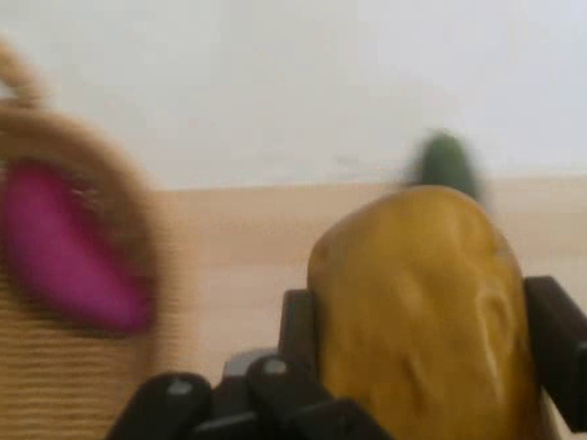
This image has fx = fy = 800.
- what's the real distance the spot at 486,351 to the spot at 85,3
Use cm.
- Around 42.6 cm, point to point.
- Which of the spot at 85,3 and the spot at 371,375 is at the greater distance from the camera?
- The spot at 85,3 lies farther out.
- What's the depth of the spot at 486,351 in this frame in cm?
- The camera is 15.4 cm from the spot at 486,351.
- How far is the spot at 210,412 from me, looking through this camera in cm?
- Around 13.3 cm.
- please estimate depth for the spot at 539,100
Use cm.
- I'd say 45.2 cm.
